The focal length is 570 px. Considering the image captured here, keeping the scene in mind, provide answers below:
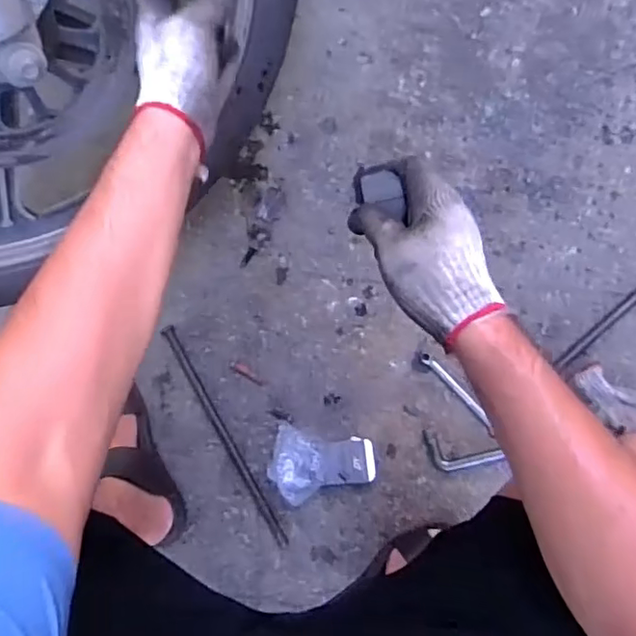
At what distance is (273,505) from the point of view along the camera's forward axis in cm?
80.3

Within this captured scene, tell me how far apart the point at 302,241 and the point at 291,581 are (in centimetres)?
47.8

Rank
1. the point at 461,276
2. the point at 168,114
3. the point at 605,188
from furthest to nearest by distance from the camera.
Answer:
the point at 605,188
the point at 168,114
the point at 461,276

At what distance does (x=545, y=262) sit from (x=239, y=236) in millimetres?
404

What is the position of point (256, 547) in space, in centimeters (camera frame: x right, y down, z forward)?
(-8.7, 32.7, 81.5)

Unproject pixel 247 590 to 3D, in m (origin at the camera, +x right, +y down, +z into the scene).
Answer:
(-0.102, 0.393, 0.826)

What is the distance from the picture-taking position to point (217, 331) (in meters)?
0.80

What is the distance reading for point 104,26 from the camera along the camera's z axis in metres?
0.47

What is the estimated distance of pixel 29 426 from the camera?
0.30m

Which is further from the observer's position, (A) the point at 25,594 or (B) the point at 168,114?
(B) the point at 168,114

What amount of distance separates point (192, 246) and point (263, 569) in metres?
0.47

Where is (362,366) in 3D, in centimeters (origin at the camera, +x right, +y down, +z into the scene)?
(6.0, 6.5, 77.0)

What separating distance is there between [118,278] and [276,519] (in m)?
0.55

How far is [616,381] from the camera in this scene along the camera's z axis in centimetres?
72.2

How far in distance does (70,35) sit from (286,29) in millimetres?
238

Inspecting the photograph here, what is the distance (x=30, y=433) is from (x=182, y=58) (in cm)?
27.0

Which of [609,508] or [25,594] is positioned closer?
[25,594]

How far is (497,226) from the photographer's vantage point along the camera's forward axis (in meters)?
0.74

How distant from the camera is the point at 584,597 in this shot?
35.0 cm

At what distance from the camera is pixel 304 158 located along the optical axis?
77.5 centimetres

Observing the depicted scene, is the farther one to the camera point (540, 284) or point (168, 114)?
point (540, 284)

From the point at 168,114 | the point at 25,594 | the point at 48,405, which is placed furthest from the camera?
the point at 168,114

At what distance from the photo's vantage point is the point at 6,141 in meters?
0.47
